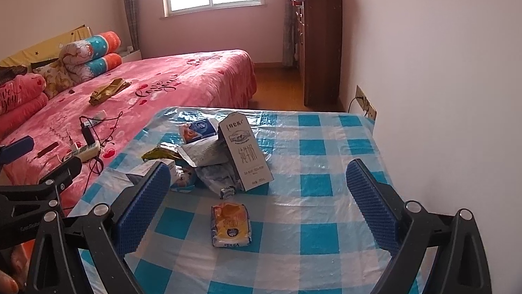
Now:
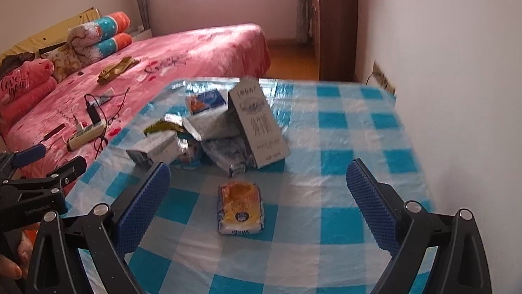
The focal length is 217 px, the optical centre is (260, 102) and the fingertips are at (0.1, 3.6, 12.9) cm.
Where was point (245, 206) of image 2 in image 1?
[235, 224]
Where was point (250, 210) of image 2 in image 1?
[239, 227]
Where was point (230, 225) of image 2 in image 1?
[222, 239]
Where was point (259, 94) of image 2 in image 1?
[246, 127]
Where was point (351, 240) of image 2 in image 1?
[327, 250]
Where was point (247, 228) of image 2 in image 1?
[237, 241]
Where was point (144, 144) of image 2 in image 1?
[142, 169]
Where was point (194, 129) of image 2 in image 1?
[188, 157]
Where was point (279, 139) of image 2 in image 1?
[264, 166]
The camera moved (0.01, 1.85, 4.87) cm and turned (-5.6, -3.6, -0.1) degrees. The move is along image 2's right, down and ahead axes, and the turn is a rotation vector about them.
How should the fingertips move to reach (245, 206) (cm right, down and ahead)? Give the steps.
Match in image 1: (235, 224)
Lens distortion: too large to triangulate
Estimated depth ~ 25.3 cm
Right of the camera ~ -1.8 cm
Down from the camera ~ 13.3 cm
From the fingertips = (right, down, depth) - fingertips = (-1.8, 13.3, 25.3) - (0.1, 3.6, 12.9) = (-1.9, 9.7, 12.4) cm
Between the fingers? no
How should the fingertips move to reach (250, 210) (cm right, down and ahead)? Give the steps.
Match in image 1: (239, 227)
Lens distortion: too large to triangulate
Estimated depth ~ 24.7 cm
Right of the camera ~ -1.2 cm
Down from the camera ~ 13.6 cm
From the fingertips = (right, down, depth) - fingertips = (-1.2, 13.6, 24.7) - (0.1, 3.6, 12.9) = (-1.3, 10.0, 11.8) cm
Between the fingers? no
